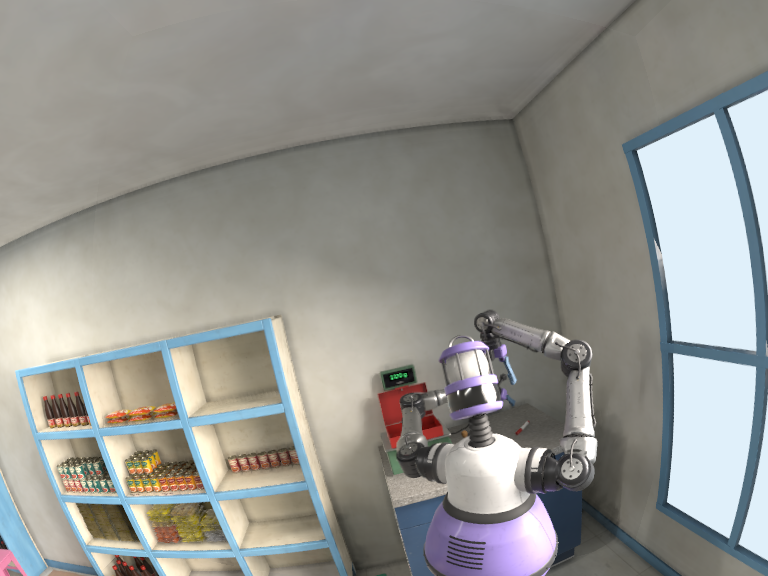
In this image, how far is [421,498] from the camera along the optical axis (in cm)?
133.4

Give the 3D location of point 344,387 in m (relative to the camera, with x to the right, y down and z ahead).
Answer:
(-0.206, 0.518, 1.884)

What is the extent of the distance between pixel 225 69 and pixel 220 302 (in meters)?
1.174

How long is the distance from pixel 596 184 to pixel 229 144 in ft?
5.739

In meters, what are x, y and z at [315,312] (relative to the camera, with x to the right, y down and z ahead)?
(-0.349, 0.125, 1.873)

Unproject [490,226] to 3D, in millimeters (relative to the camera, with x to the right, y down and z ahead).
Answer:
(591, -341, 1988)

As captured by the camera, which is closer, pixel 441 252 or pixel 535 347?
pixel 535 347

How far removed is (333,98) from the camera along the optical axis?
57.11 inches

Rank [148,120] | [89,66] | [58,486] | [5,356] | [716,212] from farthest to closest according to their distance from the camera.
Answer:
[5,356] > [58,486] > [148,120] > [716,212] > [89,66]

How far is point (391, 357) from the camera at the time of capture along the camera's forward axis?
1.914 metres

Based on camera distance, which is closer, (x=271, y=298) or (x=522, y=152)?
(x=271, y=298)

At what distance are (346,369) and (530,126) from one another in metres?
1.682

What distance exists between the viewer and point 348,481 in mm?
1876

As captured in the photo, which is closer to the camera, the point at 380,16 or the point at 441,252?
the point at 380,16

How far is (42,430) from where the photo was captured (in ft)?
4.669

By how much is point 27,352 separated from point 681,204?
11.672ft

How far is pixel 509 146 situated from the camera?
201.3 centimetres

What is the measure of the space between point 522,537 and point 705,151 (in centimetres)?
129.5

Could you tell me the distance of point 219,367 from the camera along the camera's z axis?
5.873 ft

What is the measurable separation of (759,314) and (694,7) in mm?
980

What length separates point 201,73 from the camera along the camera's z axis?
3.315 feet

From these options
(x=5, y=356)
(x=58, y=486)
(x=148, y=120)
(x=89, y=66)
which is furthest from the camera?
(x=5, y=356)

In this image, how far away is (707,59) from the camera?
0.686 meters
